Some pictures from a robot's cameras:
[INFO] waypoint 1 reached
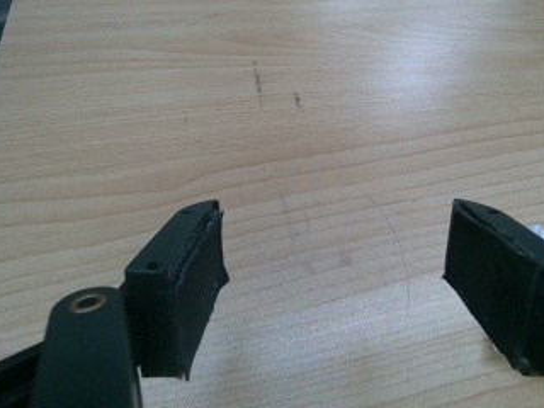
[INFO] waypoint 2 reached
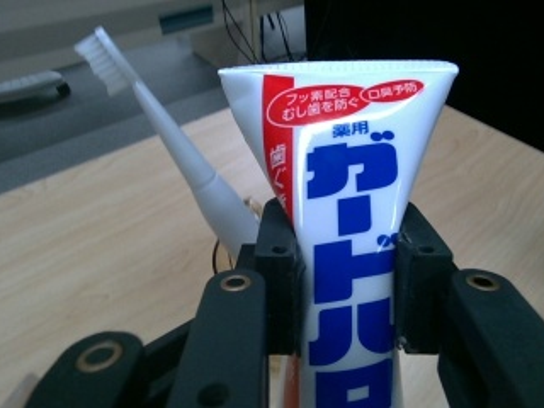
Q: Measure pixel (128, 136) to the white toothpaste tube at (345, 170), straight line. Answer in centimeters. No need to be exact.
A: 149
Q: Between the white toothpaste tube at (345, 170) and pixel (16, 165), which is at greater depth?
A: pixel (16, 165)
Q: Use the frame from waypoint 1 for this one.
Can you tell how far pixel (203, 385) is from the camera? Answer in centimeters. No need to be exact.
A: 13
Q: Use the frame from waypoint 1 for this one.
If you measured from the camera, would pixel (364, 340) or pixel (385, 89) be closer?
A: pixel (364, 340)
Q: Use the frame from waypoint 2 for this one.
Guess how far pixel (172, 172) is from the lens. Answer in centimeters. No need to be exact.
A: 42
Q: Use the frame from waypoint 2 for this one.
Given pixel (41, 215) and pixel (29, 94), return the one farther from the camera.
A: pixel (29, 94)
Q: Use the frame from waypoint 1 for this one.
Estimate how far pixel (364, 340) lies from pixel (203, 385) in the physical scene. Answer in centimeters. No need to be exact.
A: 6
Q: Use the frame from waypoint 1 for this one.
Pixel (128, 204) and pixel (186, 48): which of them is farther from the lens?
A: pixel (186, 48)
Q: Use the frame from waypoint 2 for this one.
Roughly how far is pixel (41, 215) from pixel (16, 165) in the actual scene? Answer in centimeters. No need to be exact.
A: 117
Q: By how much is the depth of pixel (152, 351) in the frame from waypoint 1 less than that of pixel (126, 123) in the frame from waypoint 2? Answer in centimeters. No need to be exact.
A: 142
